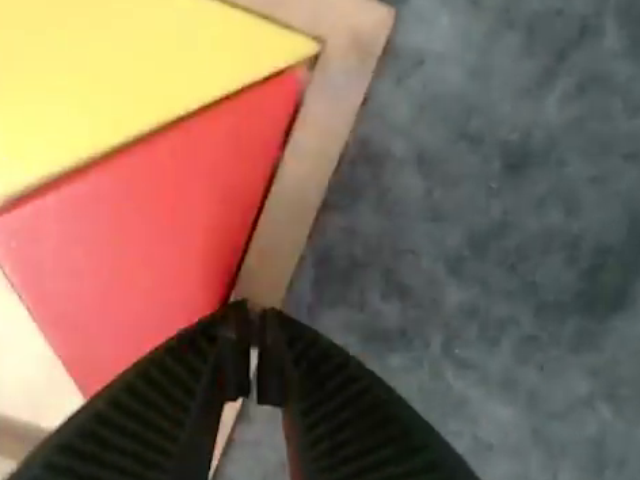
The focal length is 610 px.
Operator: Is the camera closer to pixel [286, 198] than to pixel [307, 437]?
Robot: No
Operator: Which of pixel [19, 353] or pixel [347, 403] is the shorter distance from the camera? Answer in a sentence.
Robot: When pixel [19, 353] and pixel [347, 403] are compared by distance to the camera, the closer is pixel [347, 403].
Operator: Looking at this photo, what's the depth of pixel [155, 156]? Answer in a sentence.
Robot: From the viewpoint of this photo, pixel [155, 156] is 113mm away.
Operator: Pixel [155, 156] to pixel [307, 437], how far? Answer in a sentence.
Robot: Pixel [307, 437] lies at a distance from pixel [155, 156] of about 58mm.
Operator: Pixel [532, 218]: less than 58mm from camera?
Robot: No
Operator: Work out how far pixel [19, 353] is from pixel [286, 198]. Answer in a sentence.
Robot: Between pixel [19, 353] and pixel [286, 198], the distance is 66mm.
Operator: What is the depth value of pixel [343, 64]? Answer in a sentence.
Robot: The camera sees pixel [343, 64] at a depth of 107mm.
